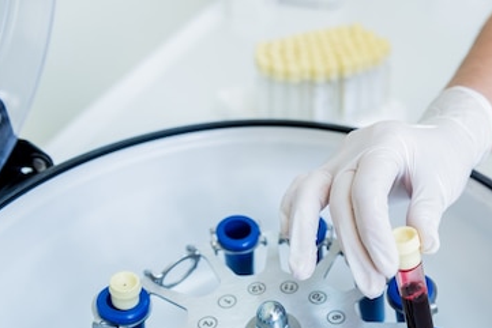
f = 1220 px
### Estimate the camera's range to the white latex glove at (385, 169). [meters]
0.821 meters.

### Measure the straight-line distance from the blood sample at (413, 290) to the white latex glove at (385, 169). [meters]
0.095 meters.

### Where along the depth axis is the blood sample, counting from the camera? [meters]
0.776 meters.

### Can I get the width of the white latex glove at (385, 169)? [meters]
0.099 meters.

